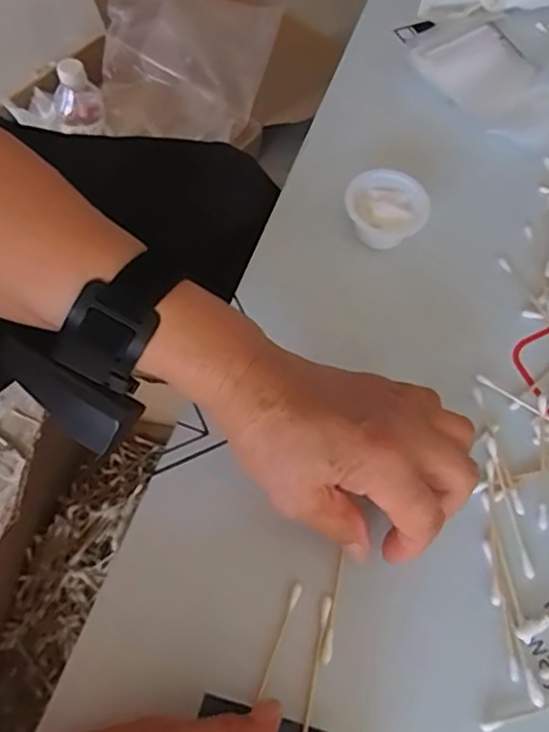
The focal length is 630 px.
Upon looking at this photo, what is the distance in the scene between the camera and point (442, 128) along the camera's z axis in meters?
0.457

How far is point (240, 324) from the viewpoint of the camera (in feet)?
1.000

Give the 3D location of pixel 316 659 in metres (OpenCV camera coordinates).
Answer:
(0.021, 0.138, 0.316)

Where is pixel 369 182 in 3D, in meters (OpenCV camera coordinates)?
(0.063, -0.122, 0.403)

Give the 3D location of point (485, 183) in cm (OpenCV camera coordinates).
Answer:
(15.3, -13.3, 43.5)

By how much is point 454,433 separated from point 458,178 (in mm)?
218

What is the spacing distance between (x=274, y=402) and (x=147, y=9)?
35.57 inches

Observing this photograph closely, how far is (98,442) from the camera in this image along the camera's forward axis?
30.8cm

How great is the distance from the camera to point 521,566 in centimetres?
33.3

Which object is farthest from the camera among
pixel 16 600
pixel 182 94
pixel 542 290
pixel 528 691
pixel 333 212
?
pixel 182 94

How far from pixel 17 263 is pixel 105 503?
50.0 centimetres

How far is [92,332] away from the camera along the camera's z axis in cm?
28.6

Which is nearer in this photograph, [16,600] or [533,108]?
[533,108]

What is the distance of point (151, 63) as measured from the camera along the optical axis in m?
0.971

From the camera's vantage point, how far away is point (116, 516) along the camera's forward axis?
71.8 cm

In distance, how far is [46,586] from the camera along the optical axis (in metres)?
0.680

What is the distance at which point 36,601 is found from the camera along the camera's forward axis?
26.58 inches

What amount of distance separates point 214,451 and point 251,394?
7.7 centimetres

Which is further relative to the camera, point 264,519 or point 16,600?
point 16,600

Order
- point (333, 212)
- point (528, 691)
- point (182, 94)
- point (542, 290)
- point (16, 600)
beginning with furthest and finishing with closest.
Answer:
point (182, 94)
point (16, 600)
point (333, 212)
point (542, 290)
point (528, 691)

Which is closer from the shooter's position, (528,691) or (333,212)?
(528,691)

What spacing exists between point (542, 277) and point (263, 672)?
0.285 metres
